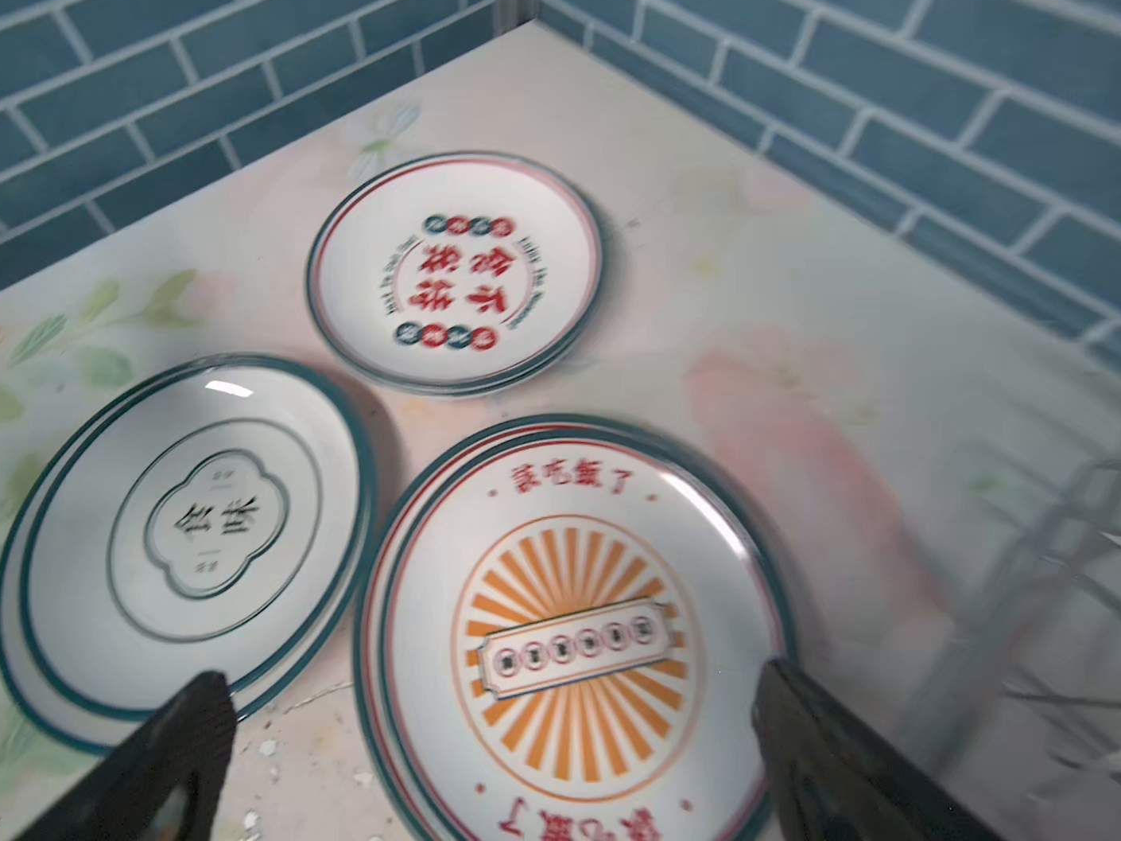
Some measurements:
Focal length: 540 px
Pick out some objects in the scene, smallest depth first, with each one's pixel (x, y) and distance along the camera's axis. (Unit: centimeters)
1. white plate: [579, 624]; 25.7 cm
2. white plate: [459, 273]; 38.0 cm

